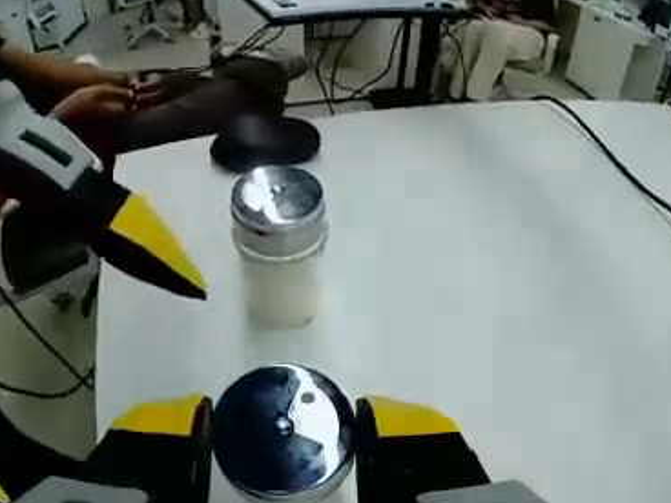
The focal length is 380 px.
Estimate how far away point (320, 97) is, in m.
2.006
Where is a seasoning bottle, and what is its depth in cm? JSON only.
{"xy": [283, 432], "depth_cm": 10.0}
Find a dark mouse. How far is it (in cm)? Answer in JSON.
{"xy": [265, 141], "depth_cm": 33.7}
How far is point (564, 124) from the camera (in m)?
0.413
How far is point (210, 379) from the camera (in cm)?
20.0
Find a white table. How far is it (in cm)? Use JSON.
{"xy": [526, 338], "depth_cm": 20.5}
